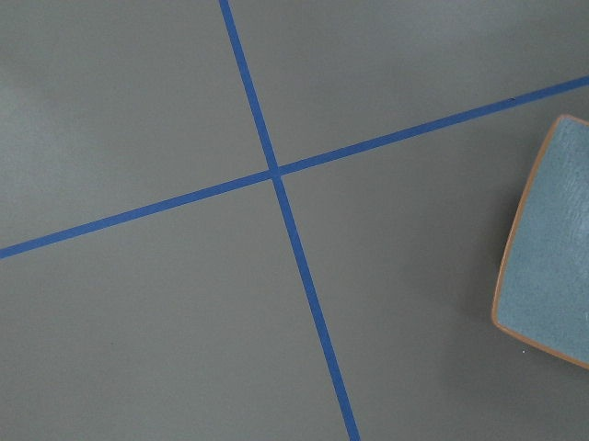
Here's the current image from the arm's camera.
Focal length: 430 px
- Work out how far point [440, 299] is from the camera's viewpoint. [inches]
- ~17 in
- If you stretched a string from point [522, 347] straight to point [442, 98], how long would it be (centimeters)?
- ~27 cm
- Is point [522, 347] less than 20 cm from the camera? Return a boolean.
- false
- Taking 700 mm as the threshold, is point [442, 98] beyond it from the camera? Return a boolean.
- false
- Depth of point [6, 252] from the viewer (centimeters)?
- ~45 cm
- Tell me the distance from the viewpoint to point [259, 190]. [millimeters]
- ~450 mm
